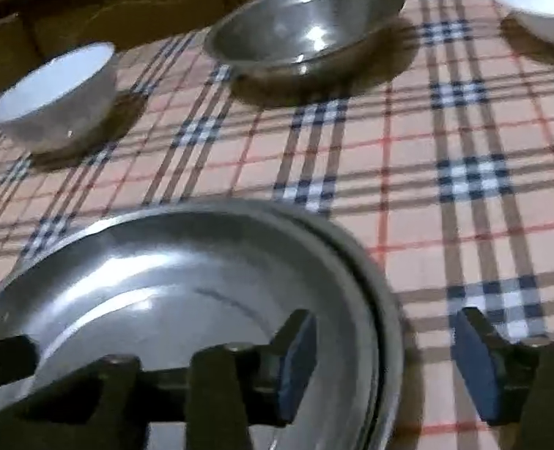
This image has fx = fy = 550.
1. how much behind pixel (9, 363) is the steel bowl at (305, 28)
26.0 centimeters
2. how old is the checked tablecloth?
Can't tell its age from a photo.
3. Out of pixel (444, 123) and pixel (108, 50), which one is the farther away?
pixel (108, 50)
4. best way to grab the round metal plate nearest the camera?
Pinch it by the rim.
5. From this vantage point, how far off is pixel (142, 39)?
80.5 centimeters
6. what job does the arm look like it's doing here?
It looks like it's handling dishes on a table, maybe picking up or placing one, though one frame doesn't confirm which.
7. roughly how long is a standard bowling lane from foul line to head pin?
It's 60 feet, about 18.3 m.
